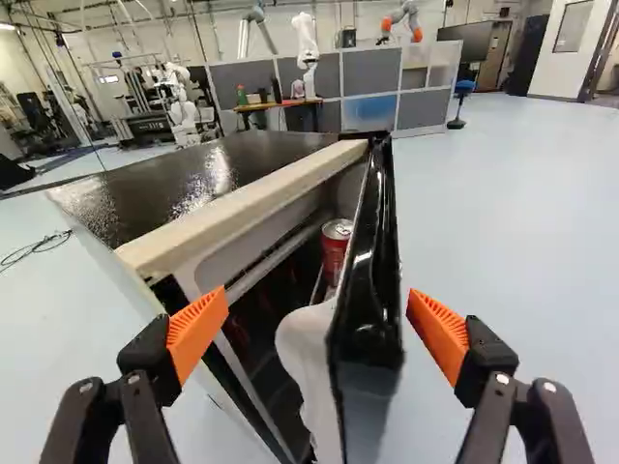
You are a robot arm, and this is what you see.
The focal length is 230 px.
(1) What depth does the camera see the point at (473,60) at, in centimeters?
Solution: Approximately 602.6 cm.
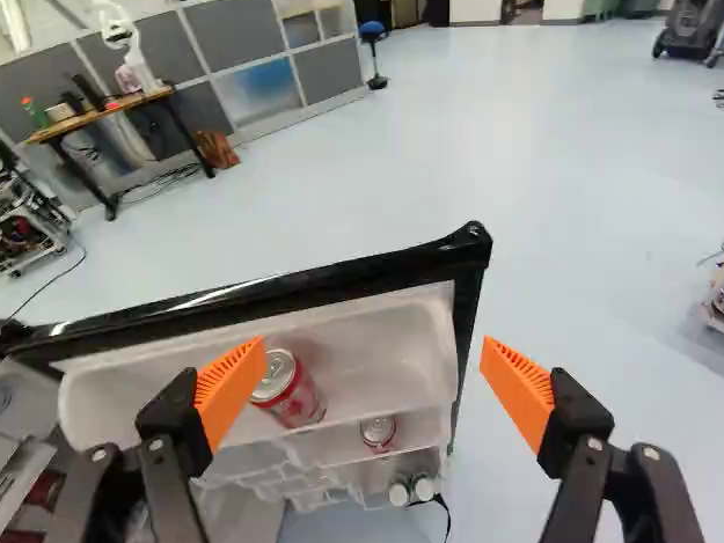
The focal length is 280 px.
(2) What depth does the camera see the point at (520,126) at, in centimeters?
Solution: Approximately 225.4 cm.
